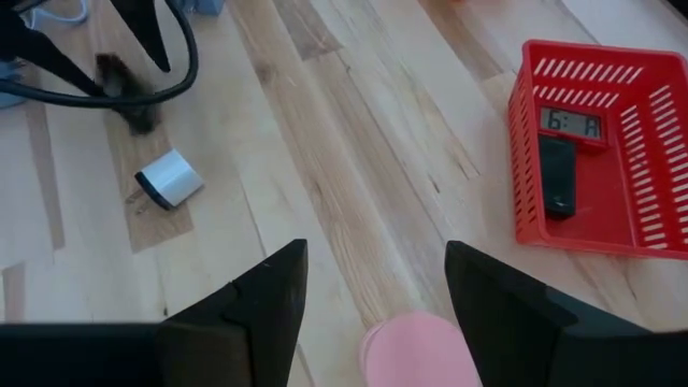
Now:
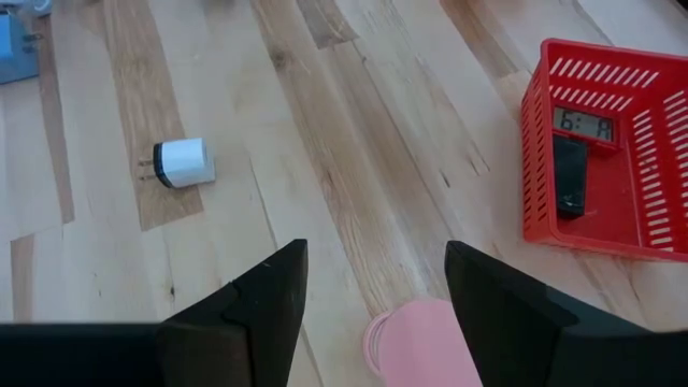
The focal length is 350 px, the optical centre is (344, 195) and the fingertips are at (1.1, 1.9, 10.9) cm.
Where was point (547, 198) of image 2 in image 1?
[536, 200]
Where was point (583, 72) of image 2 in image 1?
[567, 71]
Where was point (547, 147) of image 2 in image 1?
[534, 148]
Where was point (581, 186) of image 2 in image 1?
[570, 186]
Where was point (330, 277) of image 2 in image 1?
[323, 290]
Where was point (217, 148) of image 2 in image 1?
[206, 166]
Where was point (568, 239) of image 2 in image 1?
[559, 241]
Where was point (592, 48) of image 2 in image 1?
[575, 48]
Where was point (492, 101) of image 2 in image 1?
[479, 103]
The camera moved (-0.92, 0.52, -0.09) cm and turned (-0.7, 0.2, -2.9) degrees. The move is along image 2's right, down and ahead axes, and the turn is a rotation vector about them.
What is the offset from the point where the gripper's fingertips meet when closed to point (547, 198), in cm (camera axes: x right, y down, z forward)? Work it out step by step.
Match in image 1: (536, 200)
Lens distortion: small, but the shift is too small to rely on once the turn is undone
Depth ≈ 21.4 cm
Right of the camera = (x − centre x) × depth / focal length = (547 − 344) × 21.4 / 350 = 12.4 cm
Down from the camera = (y − centre y) × depth / focal length = (198 − 195) × 21.4 / 350 = 0.2 cm
Offset = (right, down, depth) − fingertips = (12.4, 0.2, 21.4) − (1.1, 1.9, 10.9) = (11.3, -1.7, 10.5) cm
Between the fingers? no
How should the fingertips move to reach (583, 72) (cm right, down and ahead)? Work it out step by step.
Match in image 1: (567, 71)
Lens distortion: small
Corrected for the turn = (567, 71) rotated by (0.7, -0.2, 2.9) degrees = (572, 78)
Shift in x = 572 − 583 = -11 px
Pixels from centre = 572 − 344 = 228 px
Depth = (focal length × move right − pixels from centre × move ahead) / shift = (350 × (-0.92) − 228 × (-0.09)) / (-11) = (-322 − (-20.52)) / (-11) = -301.48 / (-11) = 27.4 cm
Right of the camera ≈ 18.9 cm
Down from the camera ≈ -9.7 cm
Offset = (right, down, depth) − fingertips = (18.9, -9.7, 27.4) − (1.1, 1.9, 10.9) = (17.8, -11.6, 16.5) cm
Between the fingers? no
